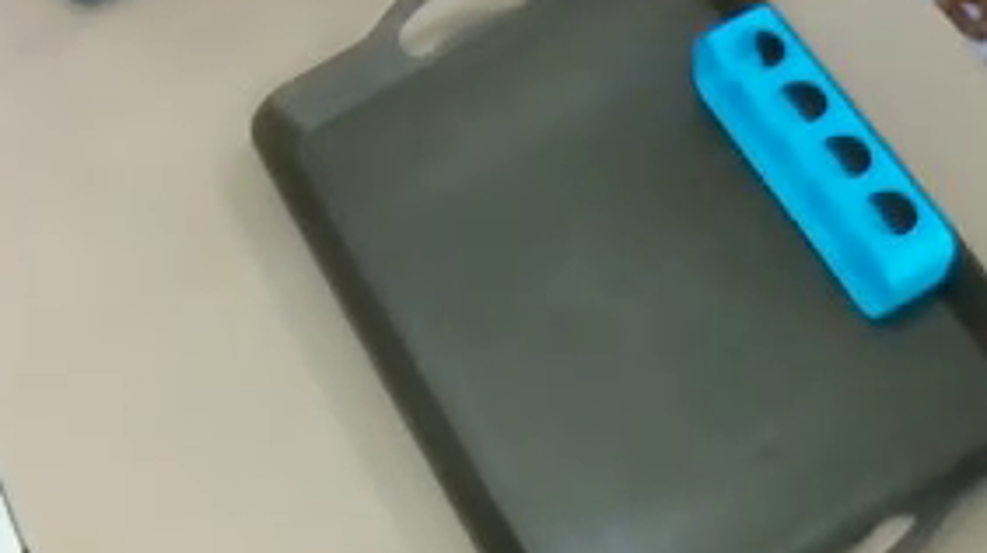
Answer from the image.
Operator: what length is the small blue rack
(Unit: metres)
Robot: 0.176 m.
